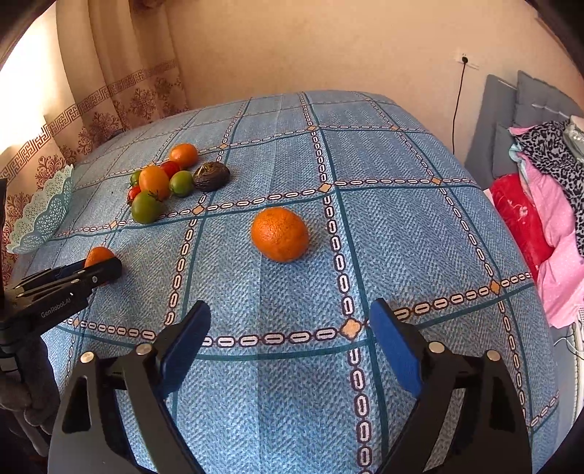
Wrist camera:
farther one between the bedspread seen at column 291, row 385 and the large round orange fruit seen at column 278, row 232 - the large round orange fruit
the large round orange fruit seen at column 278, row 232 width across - 1.6 inches
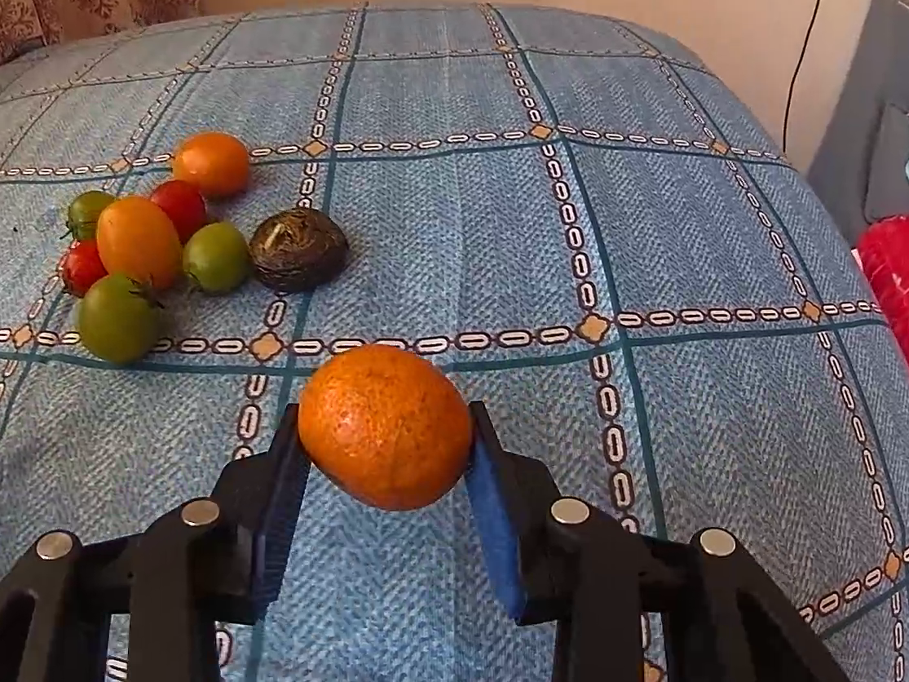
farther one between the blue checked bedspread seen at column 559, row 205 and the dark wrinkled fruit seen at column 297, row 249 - the blue checked bedspread
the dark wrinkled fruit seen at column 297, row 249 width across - 1.5 inches
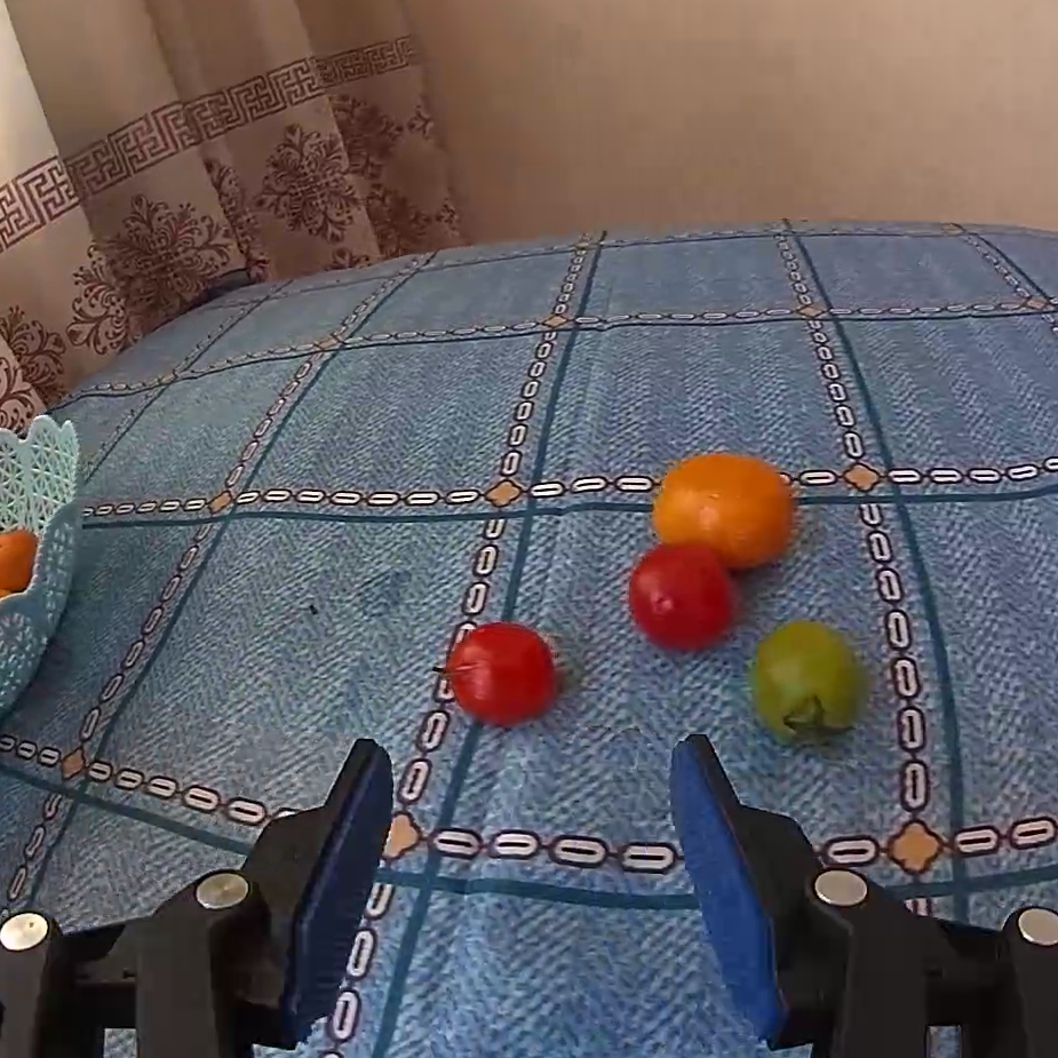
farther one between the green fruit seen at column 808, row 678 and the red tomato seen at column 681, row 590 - the red tomato
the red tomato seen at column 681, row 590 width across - 1.1 inches
